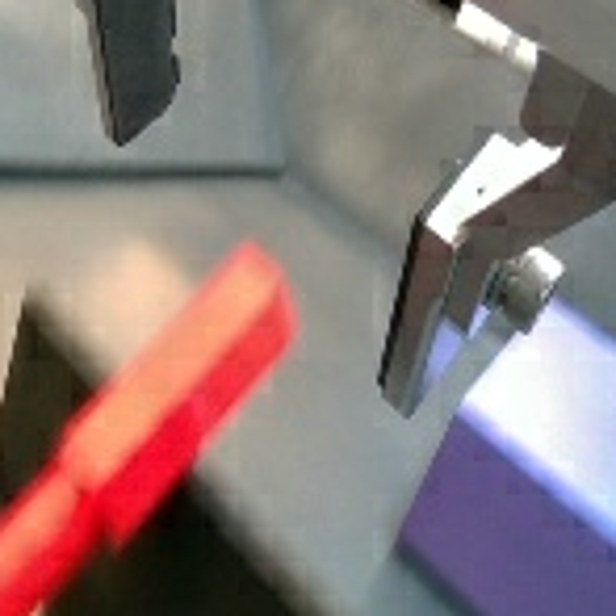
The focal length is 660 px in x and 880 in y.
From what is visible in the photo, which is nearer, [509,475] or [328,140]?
[509,475]

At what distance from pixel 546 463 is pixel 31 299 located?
180mm

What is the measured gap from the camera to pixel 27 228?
0.307 m

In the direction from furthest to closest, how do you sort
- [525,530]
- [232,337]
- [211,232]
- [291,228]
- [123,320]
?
[291,228], [211,232], [123,320], [525,530], [232,337]

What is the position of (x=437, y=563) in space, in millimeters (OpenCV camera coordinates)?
(49, 74, 253)

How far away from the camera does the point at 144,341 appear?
28.4 centimetres

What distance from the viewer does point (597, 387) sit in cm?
34.7

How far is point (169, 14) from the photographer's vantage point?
0.517ft

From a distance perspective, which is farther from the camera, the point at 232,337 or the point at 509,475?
the point at 509,475

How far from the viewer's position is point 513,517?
9.45 inches

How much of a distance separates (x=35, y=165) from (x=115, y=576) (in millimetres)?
239

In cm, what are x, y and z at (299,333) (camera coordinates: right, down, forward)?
(-0.5, 1.1, 37.0)

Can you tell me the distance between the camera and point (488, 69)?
537mm

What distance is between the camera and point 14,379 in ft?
0.564

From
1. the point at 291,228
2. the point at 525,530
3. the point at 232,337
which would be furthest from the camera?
the point at 291,228

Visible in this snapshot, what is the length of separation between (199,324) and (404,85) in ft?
1.472

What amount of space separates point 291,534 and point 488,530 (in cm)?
7.2

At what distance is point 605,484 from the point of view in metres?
0.254

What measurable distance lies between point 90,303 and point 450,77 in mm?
362

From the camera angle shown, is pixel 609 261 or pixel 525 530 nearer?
pixel 525 530

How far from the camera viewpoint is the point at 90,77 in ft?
1.300

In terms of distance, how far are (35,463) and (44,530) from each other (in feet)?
0.185

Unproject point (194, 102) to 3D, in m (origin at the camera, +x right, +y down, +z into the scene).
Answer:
(-0.085, -0.115, 0.490)
